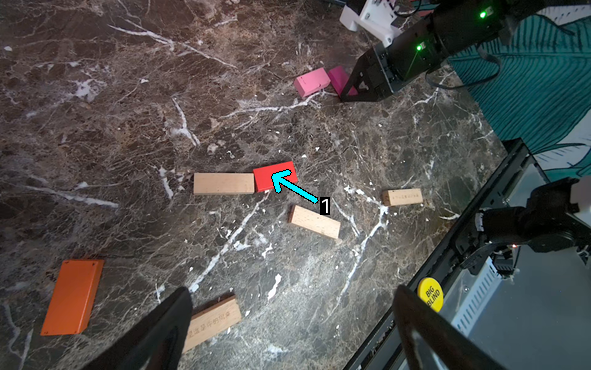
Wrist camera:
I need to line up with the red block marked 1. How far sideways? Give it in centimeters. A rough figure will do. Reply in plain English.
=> About 2 cm to the left.
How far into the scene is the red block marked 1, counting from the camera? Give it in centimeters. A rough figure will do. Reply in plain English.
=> Looks like 29 cm.
